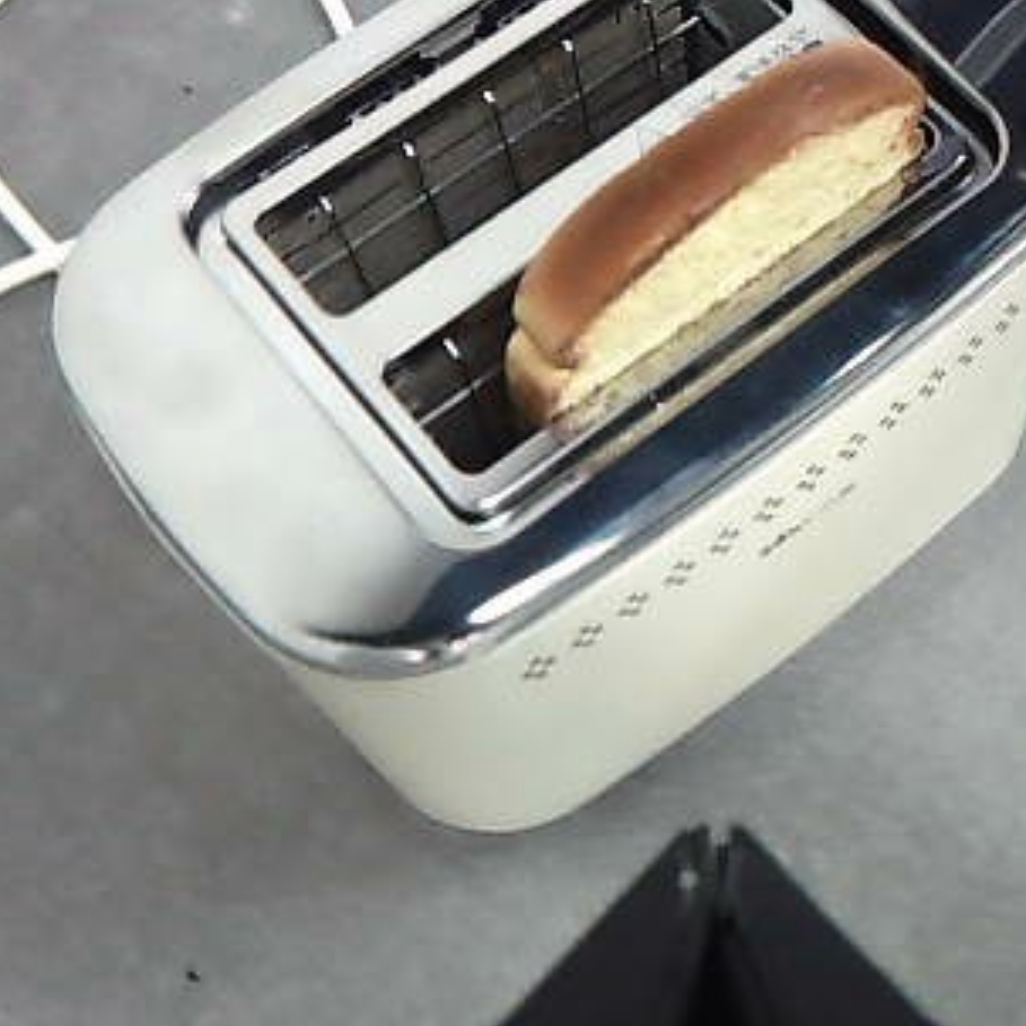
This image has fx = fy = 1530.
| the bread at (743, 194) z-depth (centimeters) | 33.0 |
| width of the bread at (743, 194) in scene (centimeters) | 4.1 |
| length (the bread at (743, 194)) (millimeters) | 111 |
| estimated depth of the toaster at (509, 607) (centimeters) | 32.2 |
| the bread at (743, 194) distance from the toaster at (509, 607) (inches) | 4.0 |
